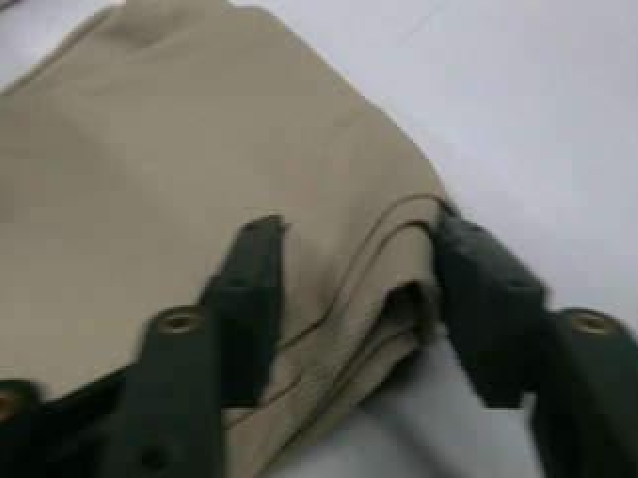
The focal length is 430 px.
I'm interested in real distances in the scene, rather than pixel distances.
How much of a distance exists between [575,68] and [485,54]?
0.033 m

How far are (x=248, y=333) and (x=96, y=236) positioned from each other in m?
0.095

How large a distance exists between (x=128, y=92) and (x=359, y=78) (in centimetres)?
9.9

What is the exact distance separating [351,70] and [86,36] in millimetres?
130

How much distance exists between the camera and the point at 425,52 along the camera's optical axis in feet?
0.578

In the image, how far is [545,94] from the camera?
154 millimetres

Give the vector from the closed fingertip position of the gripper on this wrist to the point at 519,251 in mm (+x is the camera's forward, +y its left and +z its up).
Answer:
(10, -47, 3)

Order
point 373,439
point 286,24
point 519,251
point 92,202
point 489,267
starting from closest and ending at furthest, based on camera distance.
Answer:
point 489,267 → point 373,439 → point 519,251 → point 92,202 → point 286,24

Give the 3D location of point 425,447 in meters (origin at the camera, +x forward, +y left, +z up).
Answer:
(0.098, -0.024, -0.048)

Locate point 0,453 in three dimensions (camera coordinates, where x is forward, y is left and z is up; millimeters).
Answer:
(50, 36, -24)

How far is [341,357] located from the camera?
0.285ft

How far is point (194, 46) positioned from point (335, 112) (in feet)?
0.255

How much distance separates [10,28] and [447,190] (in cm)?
24.8

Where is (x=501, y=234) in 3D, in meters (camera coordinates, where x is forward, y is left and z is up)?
(0.126, -0.053, 0.001)

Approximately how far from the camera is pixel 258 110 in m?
0.171

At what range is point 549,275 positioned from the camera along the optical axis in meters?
0.117

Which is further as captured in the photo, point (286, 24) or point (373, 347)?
point (286, 24)

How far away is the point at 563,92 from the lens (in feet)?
0.503

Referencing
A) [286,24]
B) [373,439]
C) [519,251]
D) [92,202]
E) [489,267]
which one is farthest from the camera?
[286,24]

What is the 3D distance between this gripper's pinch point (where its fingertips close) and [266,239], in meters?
0.032

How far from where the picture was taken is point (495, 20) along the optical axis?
0.182 m

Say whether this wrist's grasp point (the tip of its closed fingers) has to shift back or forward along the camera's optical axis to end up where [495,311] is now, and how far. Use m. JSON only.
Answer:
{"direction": "back", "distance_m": 0.041}

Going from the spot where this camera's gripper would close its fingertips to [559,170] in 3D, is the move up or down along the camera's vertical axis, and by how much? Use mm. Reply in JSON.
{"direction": "up", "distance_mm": 28}

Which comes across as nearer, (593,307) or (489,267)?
(489,267)

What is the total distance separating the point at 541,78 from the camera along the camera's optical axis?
0.522 ft

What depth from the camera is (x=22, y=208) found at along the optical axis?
0.156 m
